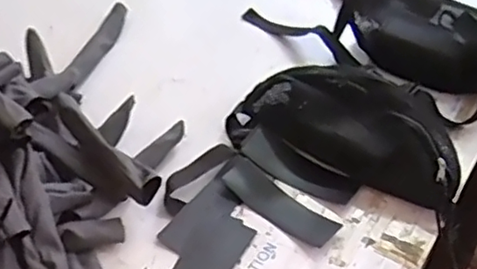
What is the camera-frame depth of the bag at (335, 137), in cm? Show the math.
Edge pixels: (238, 104), (460, 180)
Real size parallel to the image plane ≈ 29.5 cm
Size in pixels = √((460 − 238)² + (180 − 104)²) = 235 px
Focal length ≈ 620 px
Distance from the camera = focal length × real size ÷ size in pixels = 620 × 29.5 ÷ 235 = 77.8 cm
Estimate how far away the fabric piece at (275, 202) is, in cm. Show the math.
Edge pixels: (228, 170), (329, 240)
Real size parallel to the image plane ≈ 14.3 cm
Size in pixels = √((329 − 228)² + (240 − 170)²) = 123 px
Distance from the camera = focal length × real size ÷ size in pixels = 620 × 14.3 ÷ 123 = 72.1 cm
